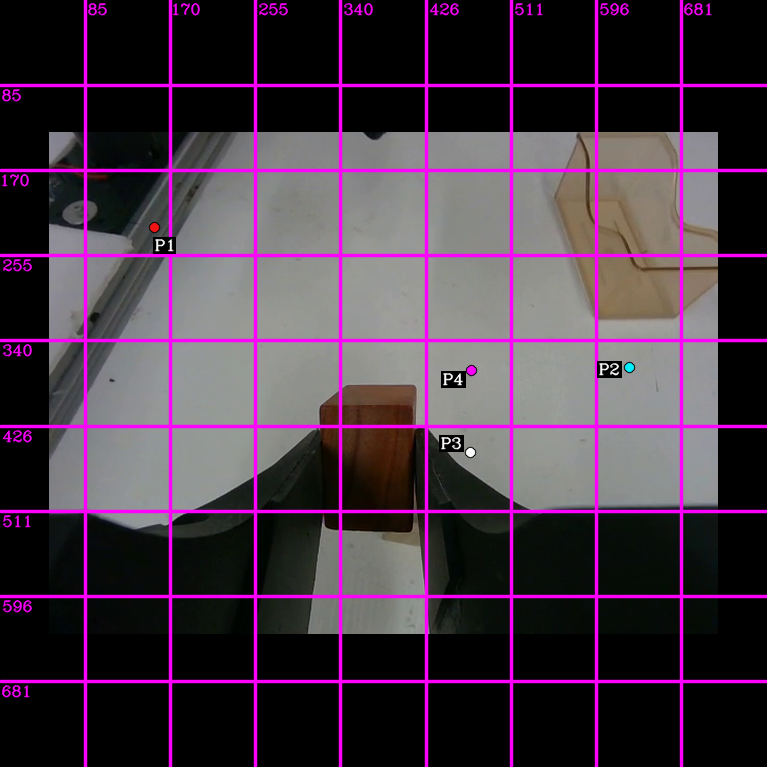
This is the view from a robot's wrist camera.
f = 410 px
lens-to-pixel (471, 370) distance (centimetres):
32
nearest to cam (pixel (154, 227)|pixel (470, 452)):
pixel (470, 452)
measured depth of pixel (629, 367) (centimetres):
33
